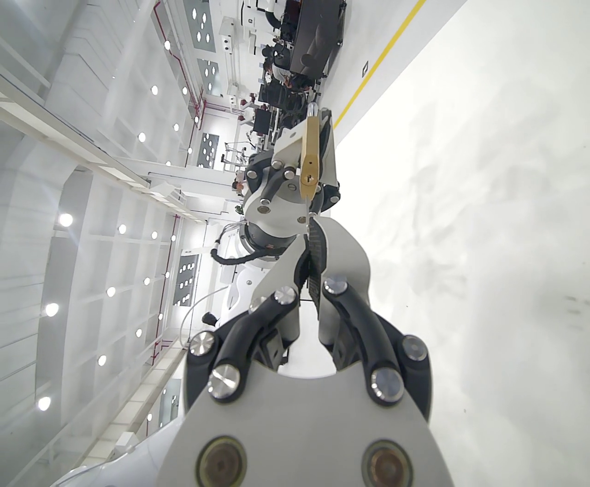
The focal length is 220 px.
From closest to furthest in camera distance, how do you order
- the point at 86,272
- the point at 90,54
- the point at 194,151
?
1. the point at 90,54
2. the point at 86,272
3. the point at 194,151

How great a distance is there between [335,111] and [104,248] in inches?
183.54

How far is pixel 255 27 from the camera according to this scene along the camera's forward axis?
315.6 centimetres

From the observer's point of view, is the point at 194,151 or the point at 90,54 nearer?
the point at 90,54

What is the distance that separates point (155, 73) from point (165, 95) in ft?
1.847

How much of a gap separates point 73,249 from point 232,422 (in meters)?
4.720

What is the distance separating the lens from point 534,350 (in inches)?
6.54

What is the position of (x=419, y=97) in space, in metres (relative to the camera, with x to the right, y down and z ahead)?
(0.193, -0.215, 0.341)

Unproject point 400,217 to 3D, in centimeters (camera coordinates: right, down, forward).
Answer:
(16.9, -2.5, 36.2)

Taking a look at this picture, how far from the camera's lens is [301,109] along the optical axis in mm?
4039

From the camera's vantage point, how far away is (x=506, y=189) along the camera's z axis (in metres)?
0.206

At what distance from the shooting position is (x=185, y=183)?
4927mm

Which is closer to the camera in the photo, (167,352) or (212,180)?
(212,180)

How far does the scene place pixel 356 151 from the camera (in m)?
0.543

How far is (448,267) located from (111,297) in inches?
225.74

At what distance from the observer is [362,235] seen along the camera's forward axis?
0.477 m

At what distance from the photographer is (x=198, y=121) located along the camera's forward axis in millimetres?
6376
